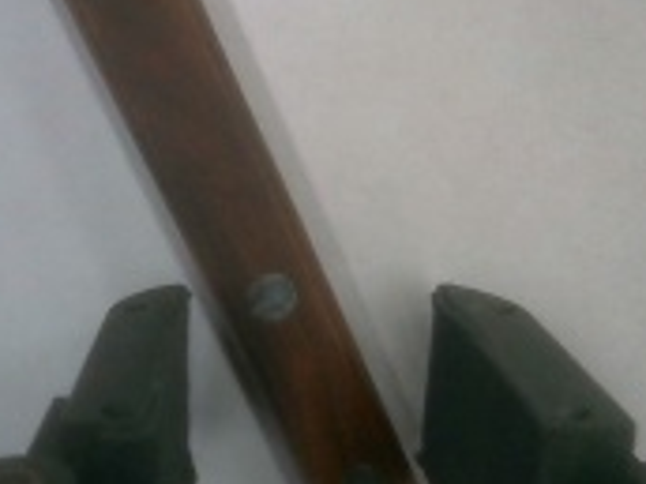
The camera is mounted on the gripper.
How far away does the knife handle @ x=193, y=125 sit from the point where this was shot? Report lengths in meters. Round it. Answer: 0.11 meters.
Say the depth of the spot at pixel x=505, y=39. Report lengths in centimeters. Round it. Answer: 12 centimeters.
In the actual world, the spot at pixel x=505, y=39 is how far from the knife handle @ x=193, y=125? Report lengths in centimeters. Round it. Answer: 4 centimeters.
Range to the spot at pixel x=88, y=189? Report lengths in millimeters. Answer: 113 millimeters.
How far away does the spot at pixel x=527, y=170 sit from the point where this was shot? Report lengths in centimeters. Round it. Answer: 12 centimeters.
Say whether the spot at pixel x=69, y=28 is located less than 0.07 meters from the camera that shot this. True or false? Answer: False.
